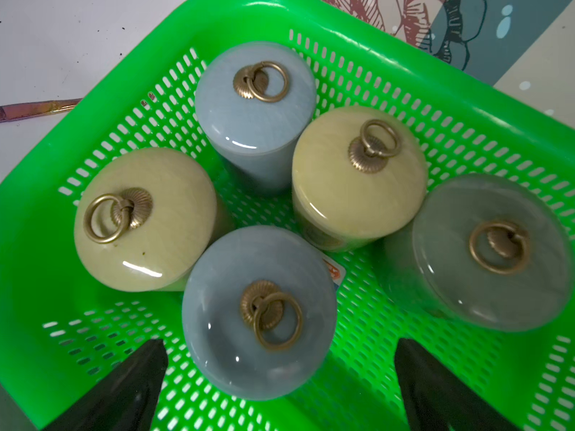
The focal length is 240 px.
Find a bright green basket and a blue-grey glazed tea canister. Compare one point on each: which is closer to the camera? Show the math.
Bright green basket: at (55, 328), depth ~ 13.2 cm
Blue-grey glazed tea canister: at (259, 309), depth ~ 11.2 cm
Depths: 11.2 < 13.2
Closer to the camera: blue-grey glazed tea canister
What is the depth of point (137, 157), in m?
0.142
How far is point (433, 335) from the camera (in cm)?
19.7
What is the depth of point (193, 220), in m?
0.131
